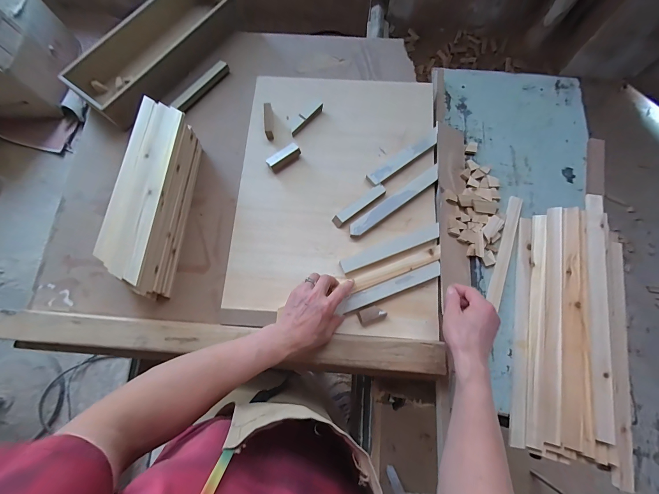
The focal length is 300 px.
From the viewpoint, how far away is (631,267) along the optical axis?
156.9 cm

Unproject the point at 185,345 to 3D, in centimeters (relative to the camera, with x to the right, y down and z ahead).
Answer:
(-26.2, 17.9, 54.2)

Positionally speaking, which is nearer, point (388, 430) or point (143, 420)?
point (143, 420)

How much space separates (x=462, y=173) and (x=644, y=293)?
62.27 inches

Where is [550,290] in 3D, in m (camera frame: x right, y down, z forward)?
(0.443, 0.088, 0.598)

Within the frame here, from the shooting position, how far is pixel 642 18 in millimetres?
1475

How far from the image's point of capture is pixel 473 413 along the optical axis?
39.9cm

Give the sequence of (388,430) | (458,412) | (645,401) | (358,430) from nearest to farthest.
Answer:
(458,412)
(358,430)
(388,430)
(645,401)

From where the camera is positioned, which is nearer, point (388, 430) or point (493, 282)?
point (493, 282)

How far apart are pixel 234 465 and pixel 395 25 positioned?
7.204ft

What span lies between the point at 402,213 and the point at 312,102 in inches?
13.26

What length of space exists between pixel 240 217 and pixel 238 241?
0.05 metres

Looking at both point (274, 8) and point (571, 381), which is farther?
point (274, 8)

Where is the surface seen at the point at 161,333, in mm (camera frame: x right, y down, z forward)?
(-315, 162, 559)

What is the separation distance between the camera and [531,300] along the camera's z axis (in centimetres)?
60.5

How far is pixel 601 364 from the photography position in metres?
0.52

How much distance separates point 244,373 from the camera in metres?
0.43

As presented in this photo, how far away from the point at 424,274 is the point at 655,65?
83.25 inches

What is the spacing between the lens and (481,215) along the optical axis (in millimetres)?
662

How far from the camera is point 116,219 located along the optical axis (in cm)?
53.8

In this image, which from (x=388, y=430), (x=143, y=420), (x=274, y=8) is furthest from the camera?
(x=274, y=8)

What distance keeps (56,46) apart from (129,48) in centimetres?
153.1

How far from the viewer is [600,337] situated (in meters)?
0.54
